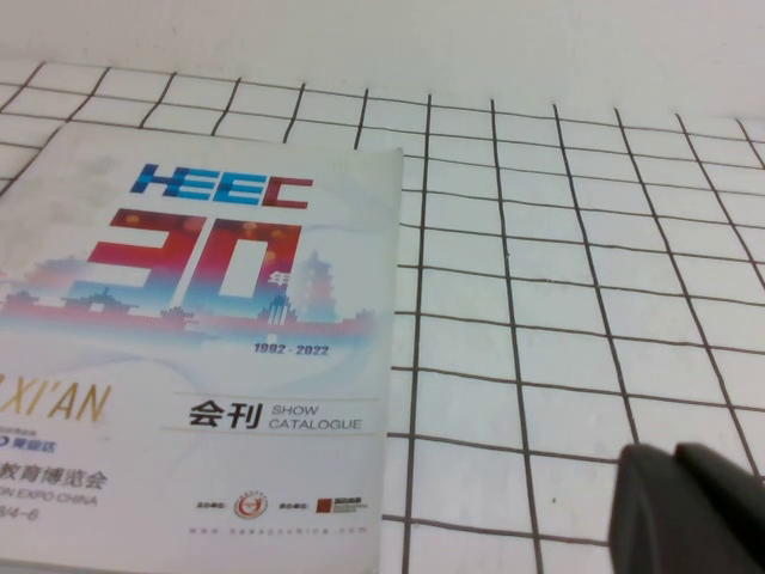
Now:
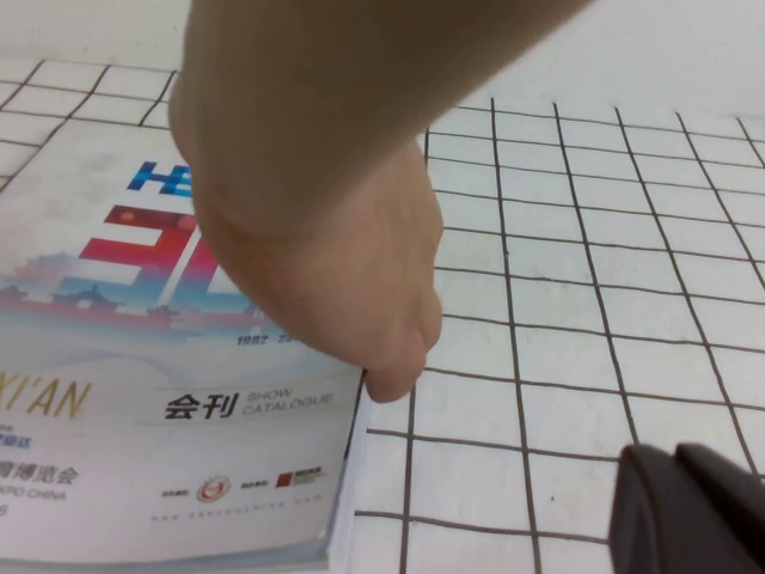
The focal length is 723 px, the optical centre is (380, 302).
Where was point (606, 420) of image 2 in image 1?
[607, 421]
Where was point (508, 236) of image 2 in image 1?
[509, 237]
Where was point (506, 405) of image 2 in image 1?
[507, 407]
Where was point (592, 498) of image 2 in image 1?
[596, 498]
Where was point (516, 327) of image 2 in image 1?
[517, 328]
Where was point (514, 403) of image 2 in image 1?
[515, 404]
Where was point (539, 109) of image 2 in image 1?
[539, 110]
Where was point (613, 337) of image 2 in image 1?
[614, 339]
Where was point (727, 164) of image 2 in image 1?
[727, 165]
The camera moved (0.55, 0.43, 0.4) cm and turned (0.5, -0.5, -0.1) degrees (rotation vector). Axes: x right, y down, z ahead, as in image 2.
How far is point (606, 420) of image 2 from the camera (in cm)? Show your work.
Same point in image 1: (607, 421)
Lens distortion: small
Without the rotation = (607, 421) rotated by (-0.5, 0.5, 0.1) degrees = (614, 428)
Shift in x = 614 − 606 = 8 px, too small to triangulate
Depth ≈ 31.6 cm
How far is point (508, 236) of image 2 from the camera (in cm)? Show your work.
Same point in image 1: (509, 237)
Lens distortion: small
Without the rotation = (509, 237) rotated by (-0.5, 0.5, 0.1) degrees = (516, 243)
Shift in x = 516 − 508 = 8 px, too small to triangulate
Depth ≈ 41.5 cm
